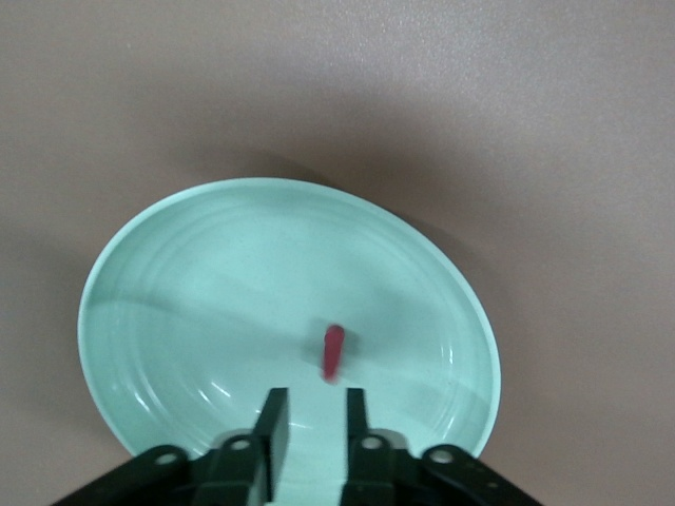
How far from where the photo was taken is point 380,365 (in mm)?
205

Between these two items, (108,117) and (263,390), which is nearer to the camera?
(108,117)

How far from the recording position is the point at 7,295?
22.1 centimetres

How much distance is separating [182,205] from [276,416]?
0.299 feet

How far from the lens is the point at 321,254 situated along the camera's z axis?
7.33 inches

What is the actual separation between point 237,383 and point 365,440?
11.9 cm

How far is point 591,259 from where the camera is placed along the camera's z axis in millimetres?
180

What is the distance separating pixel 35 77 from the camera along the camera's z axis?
175 mm

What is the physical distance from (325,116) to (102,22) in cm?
9.7

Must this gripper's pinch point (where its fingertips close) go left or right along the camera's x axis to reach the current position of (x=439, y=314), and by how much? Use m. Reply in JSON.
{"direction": "right", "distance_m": 0.055}

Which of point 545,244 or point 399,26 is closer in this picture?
point 399,26

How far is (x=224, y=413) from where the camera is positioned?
0.745 feet

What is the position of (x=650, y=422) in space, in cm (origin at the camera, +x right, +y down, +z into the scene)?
(15.8, 8.4, 20.8)

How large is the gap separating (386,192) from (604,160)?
0.291 feet

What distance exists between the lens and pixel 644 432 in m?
0.210

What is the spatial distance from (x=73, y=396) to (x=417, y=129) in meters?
0.248

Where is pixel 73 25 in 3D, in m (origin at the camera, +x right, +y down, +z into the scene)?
(-0.109, -0.095, 0.166)

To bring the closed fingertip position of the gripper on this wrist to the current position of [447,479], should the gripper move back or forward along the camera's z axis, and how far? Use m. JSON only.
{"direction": "back", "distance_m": 0.065}

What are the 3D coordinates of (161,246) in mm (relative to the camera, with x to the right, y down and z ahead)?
(-80, -5, 183)

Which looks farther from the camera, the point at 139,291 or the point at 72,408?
the point at 72,408

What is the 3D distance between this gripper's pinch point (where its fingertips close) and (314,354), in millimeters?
46

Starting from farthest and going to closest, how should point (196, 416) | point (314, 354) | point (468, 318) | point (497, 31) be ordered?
point (196, 416), point (314, 354), point (468, 318), point (497, 31)

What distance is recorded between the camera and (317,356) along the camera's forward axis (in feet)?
0.682

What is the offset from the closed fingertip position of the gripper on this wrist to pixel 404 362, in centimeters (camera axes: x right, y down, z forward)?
(4.2, -1.0, 3.9)

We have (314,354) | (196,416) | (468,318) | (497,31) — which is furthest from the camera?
(196,416)

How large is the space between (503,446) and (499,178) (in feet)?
0.489

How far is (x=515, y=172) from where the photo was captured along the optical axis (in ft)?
0.556
